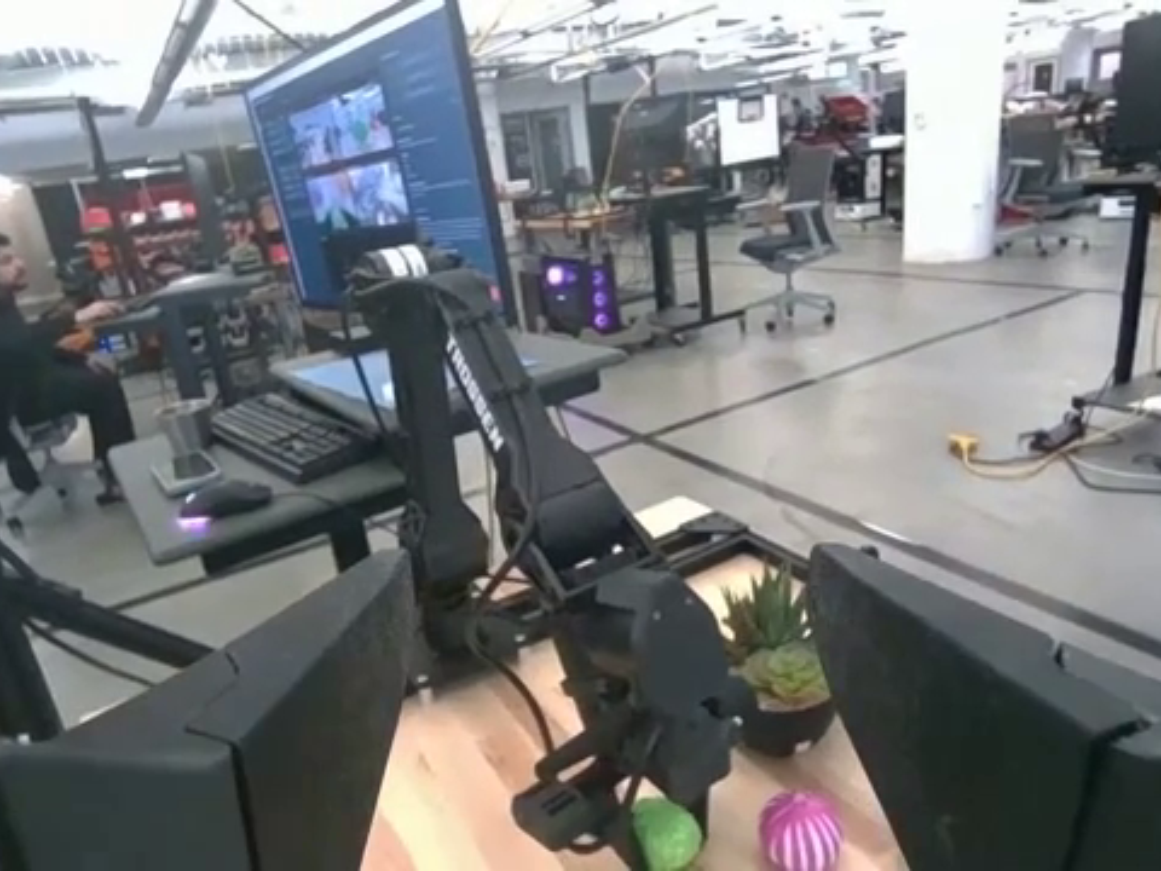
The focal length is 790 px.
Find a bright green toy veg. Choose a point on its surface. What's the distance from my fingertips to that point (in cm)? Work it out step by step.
Where the fingertips would meet: pixel (613, 575), depth ≈ 10.9 cm
Bright green toy veg: pixel (666, 823), depth ≈ 53.5 cm
Forward = object depth − fingertip depth = 53.5 − 10.9 = 42.6 cm
Right of the fingertips ≈ 7.8 cm
Down from the fingertips ≈ 24.3 cm
Total distance = √(forward² + right² + down²) = √(42.6² + 7.8² + 24.3²) = 49.7 cm
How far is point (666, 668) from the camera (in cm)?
44.1
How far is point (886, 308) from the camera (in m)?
5.357
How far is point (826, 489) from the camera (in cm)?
301.1
